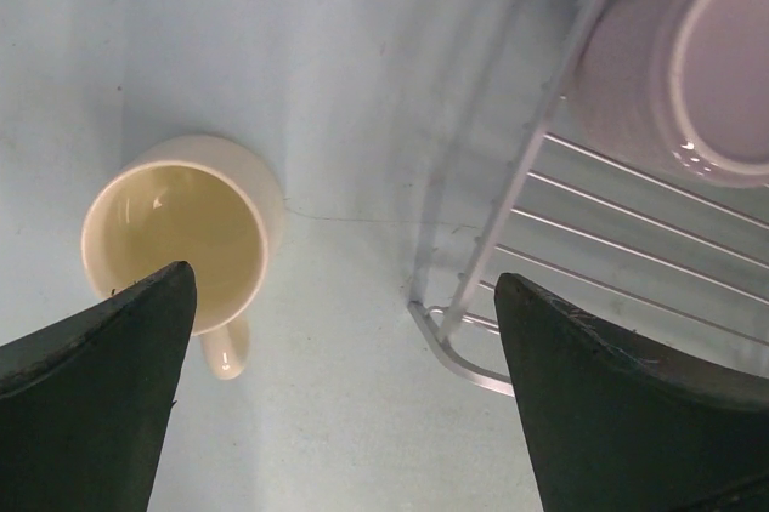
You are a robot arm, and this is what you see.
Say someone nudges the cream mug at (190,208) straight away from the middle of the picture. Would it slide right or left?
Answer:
left
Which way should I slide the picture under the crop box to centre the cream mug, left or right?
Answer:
right
